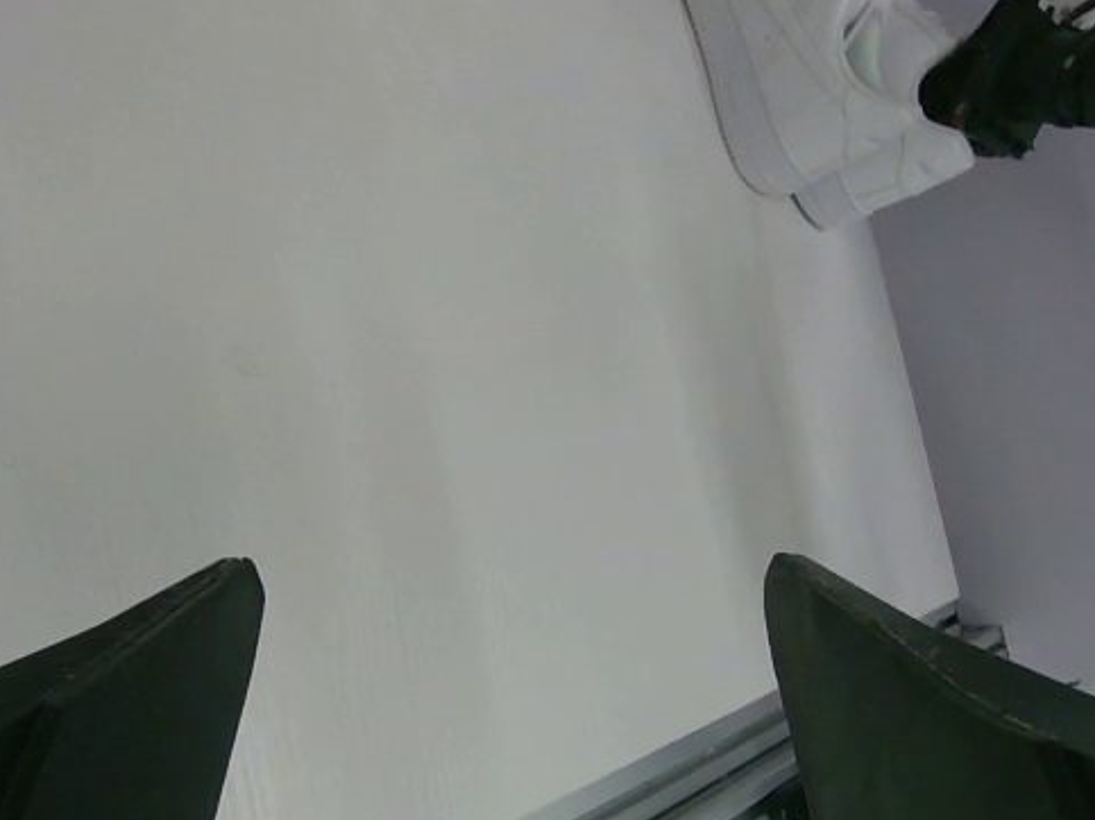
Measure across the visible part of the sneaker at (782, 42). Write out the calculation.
Physical size ≈ 11.1 cm
Edge pixels: (707, 64), (877, 15)
Size in the image = √((877 − 707)² + (64 − 15)²) = 177 px
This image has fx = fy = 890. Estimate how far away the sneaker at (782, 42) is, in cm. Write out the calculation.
Distance = focal length × physical size / size in the image = 890 × 11.1 / 177 = 55.8 cm
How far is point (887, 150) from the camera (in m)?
0.606
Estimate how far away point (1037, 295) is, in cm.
73.2
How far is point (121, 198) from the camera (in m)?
0.304
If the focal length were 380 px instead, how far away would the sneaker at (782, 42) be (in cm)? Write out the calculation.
Distance = focal length × physical size / size in the image = 380 × 11.1 / 177 = 23.8 cm
